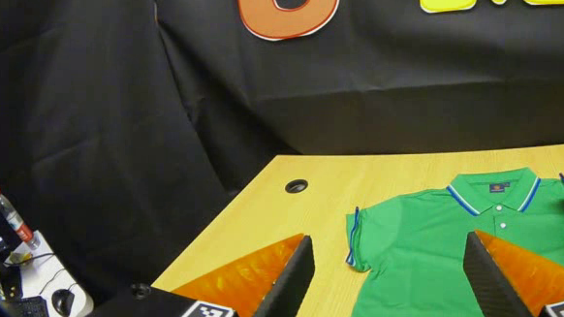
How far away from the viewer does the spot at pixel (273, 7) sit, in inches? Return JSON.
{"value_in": 23.0}
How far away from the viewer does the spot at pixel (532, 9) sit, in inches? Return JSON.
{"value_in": 13.1}
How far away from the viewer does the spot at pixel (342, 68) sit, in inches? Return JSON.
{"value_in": 22.8}
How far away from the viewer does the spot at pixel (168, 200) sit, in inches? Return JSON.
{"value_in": 30.1}
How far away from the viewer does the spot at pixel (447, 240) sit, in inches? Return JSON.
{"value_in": 14.1}
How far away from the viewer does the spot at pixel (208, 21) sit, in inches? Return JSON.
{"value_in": 25.9}
